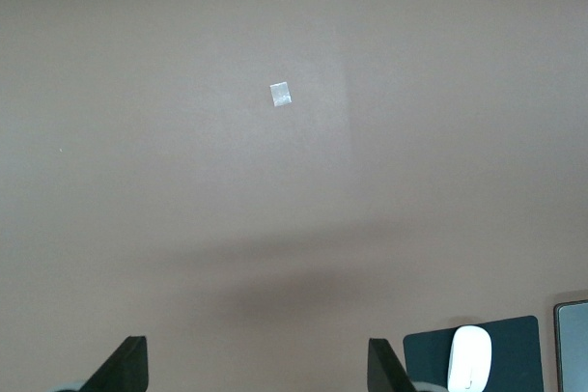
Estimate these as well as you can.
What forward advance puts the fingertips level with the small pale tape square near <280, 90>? 373 mm
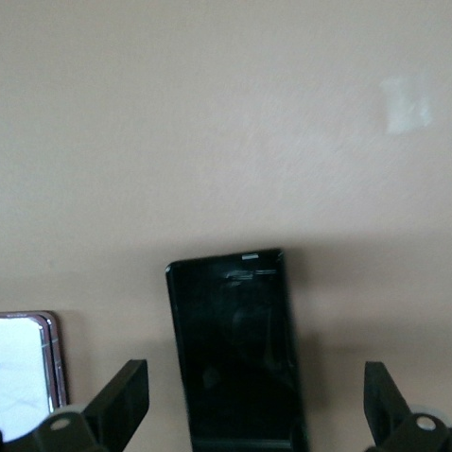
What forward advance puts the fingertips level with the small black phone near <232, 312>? 43 mm
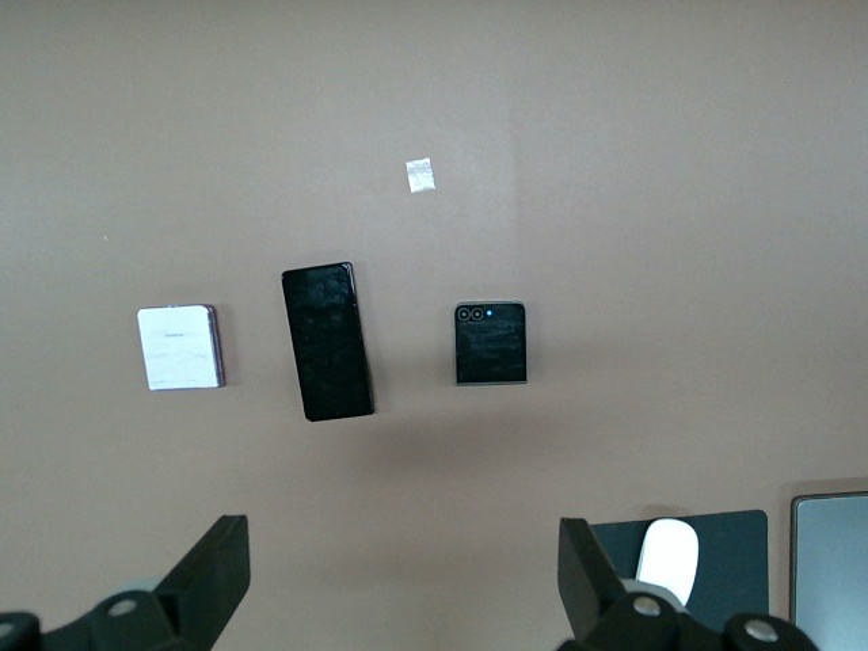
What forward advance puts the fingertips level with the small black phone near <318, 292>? 366 mm
